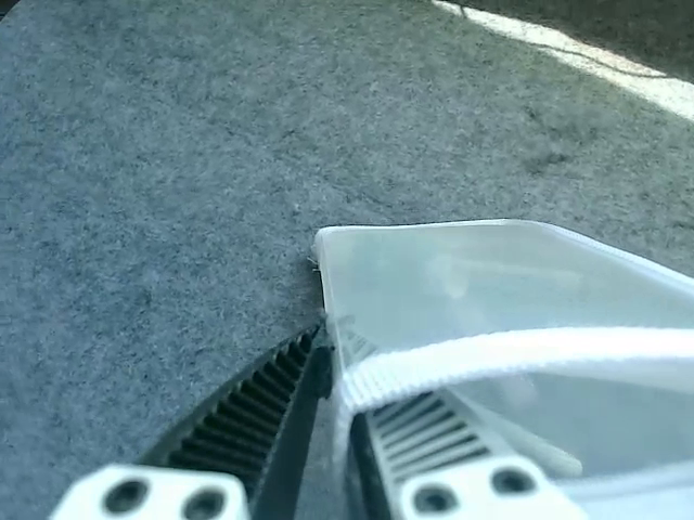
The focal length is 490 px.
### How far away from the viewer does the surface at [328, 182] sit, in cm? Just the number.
33.0

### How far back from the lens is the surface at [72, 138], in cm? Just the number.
35.6

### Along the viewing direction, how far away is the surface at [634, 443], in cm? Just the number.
24.1

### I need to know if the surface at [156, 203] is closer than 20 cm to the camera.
No

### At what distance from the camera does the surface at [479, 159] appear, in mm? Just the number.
330

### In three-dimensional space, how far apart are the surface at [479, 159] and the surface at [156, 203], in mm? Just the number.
219

